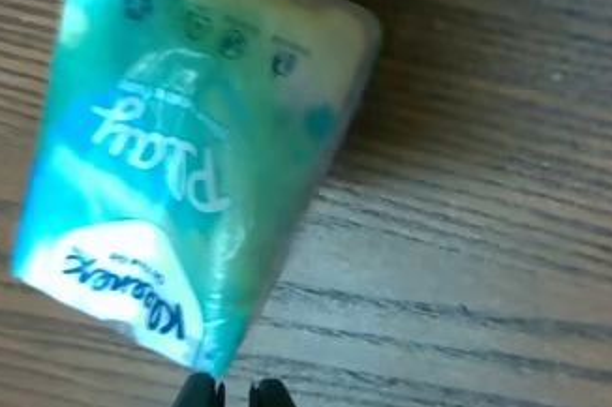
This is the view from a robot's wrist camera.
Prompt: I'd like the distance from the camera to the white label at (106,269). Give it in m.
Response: 0.113 m.

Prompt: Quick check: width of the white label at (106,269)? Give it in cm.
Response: 3.0 cm.

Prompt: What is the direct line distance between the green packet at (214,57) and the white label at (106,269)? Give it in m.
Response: 0.046 m.

